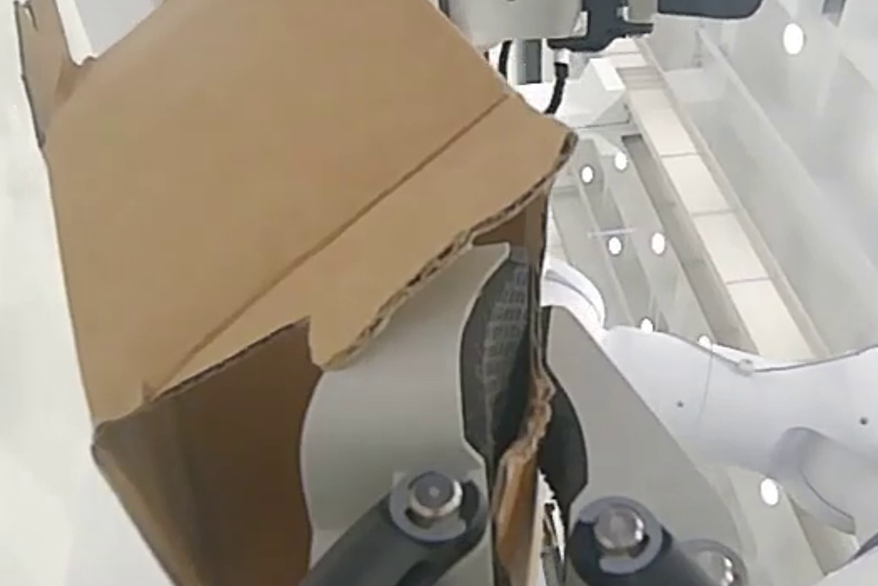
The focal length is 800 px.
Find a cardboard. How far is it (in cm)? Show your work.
Pixel: (286, 149)
Edge pixels: (82, 373), (435, 8)
Size in the image = √((435 − 82)² + (373 − 8)²) = 508 px
Physical size ≈ 7.8 cm
Distance = focal length × physical size / size in the image = 800 × 7.8 / 508 = 12.3 cm
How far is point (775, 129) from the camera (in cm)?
641.4
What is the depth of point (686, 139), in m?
7.120
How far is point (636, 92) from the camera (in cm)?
740.4
